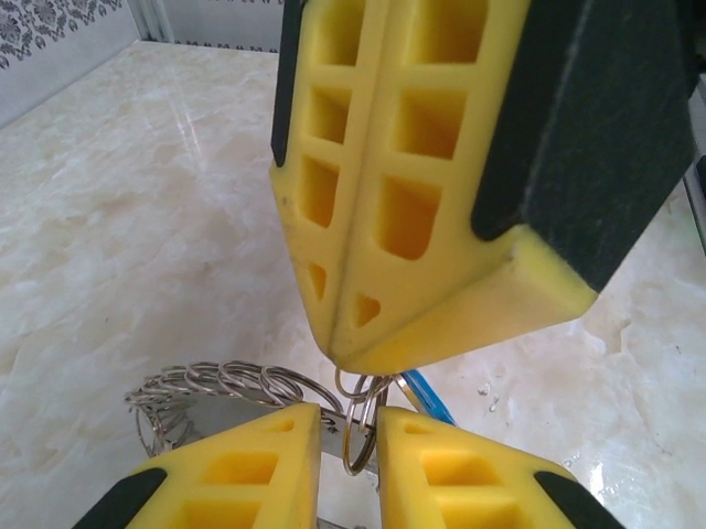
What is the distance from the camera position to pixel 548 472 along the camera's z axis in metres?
0.065

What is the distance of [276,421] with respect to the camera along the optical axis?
8.2 centimetres

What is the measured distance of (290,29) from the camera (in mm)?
72

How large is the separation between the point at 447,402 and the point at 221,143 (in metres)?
0.344

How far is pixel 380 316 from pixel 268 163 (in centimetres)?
38.7

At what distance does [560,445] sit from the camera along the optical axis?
235 mm

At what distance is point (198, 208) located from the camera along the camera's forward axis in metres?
0.383

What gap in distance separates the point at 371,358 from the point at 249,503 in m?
0.026

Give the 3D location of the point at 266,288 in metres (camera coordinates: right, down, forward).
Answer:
(-0.058, 0.015, 0.319)

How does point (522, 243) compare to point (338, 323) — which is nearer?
point (522, 243)

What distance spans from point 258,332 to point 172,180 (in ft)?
0.670

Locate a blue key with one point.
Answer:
(429,400)

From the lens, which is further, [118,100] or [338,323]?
[118,100]

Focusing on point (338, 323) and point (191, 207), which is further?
point (191, 207)

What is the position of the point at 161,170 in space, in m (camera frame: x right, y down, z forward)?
(-0.181, -0.096, 0.425)

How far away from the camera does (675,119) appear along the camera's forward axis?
60mm

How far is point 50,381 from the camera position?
0.904ft

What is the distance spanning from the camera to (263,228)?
36.2 centimetres
